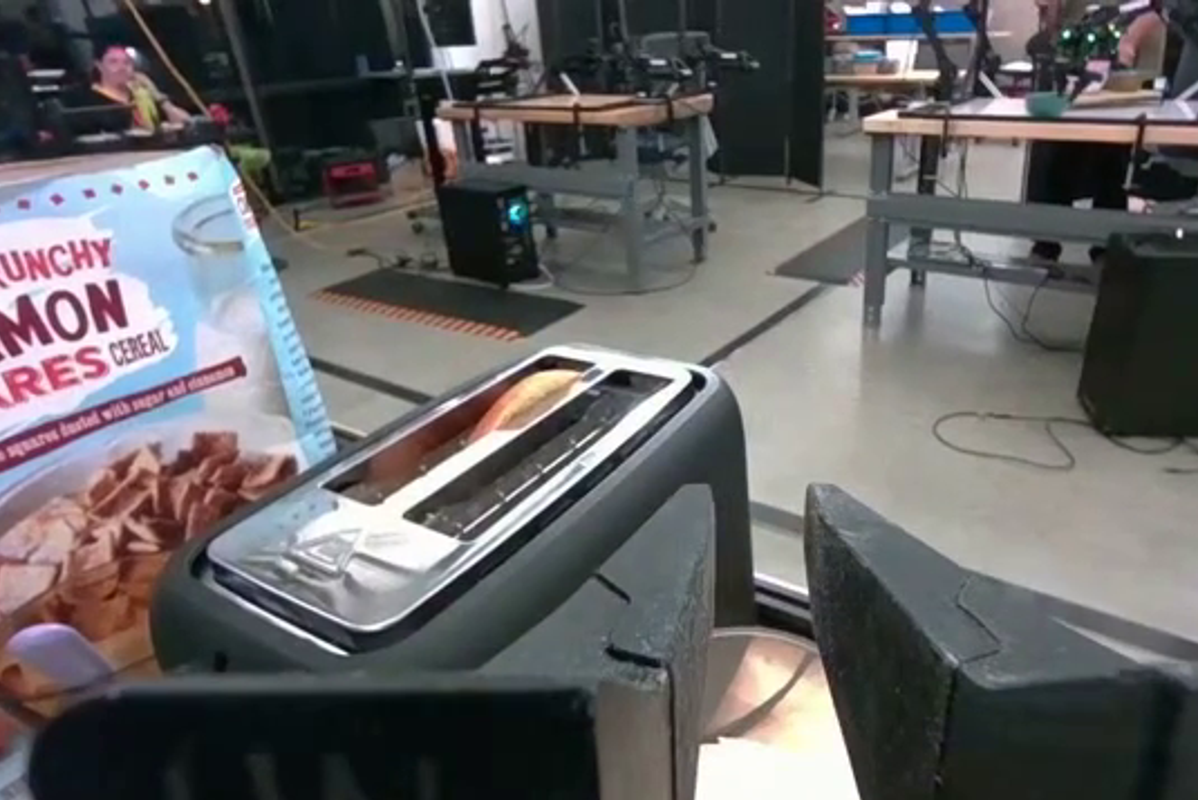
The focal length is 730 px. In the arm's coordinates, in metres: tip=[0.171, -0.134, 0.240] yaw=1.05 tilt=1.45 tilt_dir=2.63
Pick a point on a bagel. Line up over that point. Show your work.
Bagel: at (518, 404)
Spot straight below the gripper: below the image
Offset right in the image ~ -0.100 m
Offset up in the image ~ 0.208 m
Image right, in the arm's axes = (cos(yaw), sin(yaw)) = (cos(1.05), sin(1.05)) = (0.498, 0.867)
Image up, in the arm's axes = (-sin(yaw), cos(yaw)) = (-0.867, 0.498)
Move = offset right * image right + offset up * image up = -0.100 * (0.498, 0.867) + 0.208 * (-0.867, 0.498) = (-0.230, 0.017) m
Target = tip + move = (0.171, -0.134) + (-0.230, 0.017) = (-0.059, -0.117) m
Length of the move = sqrt((-0.230)**2 + 0.017**2) = 0.231 m
Lined up to begin with (within 0.02 m)? 0.231 >= 0.02, so no
